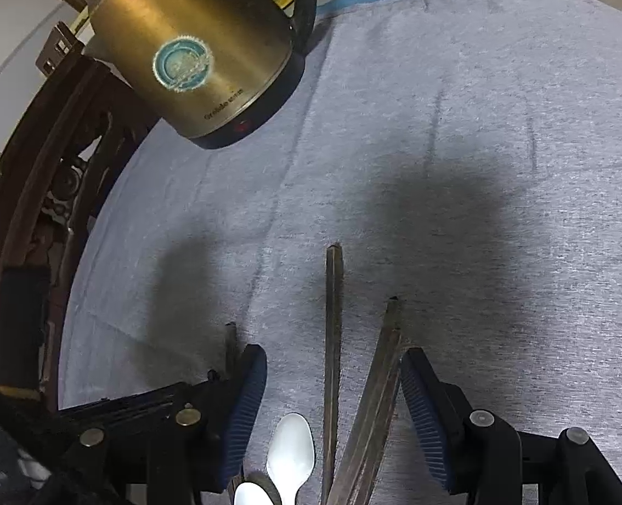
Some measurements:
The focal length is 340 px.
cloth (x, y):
(543, 153)
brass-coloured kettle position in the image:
(192, 60)
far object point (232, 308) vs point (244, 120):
point (244, 120)
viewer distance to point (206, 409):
8.3 centimeters
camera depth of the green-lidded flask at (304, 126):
no green-lidded flask in view
